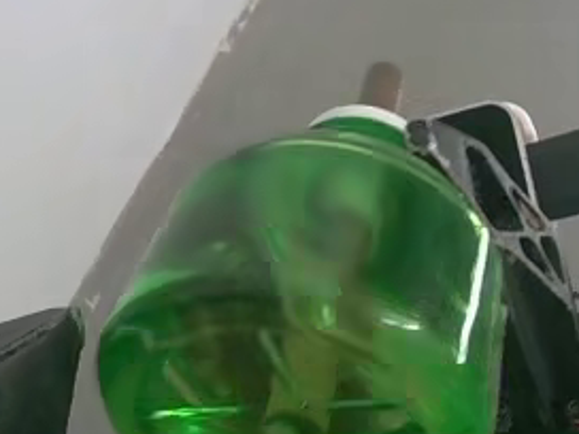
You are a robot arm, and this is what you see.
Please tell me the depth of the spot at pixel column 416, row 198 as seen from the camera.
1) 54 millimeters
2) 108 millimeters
2

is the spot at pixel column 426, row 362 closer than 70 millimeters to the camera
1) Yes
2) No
2

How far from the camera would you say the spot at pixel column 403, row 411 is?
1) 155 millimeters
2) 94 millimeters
2

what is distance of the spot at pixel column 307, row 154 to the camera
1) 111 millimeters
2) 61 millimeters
1

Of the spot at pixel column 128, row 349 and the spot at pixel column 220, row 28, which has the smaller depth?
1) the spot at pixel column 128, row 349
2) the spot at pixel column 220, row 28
1

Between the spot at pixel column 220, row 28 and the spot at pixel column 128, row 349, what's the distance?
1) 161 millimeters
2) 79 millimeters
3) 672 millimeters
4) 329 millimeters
3

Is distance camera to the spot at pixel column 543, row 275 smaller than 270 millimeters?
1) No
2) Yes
2

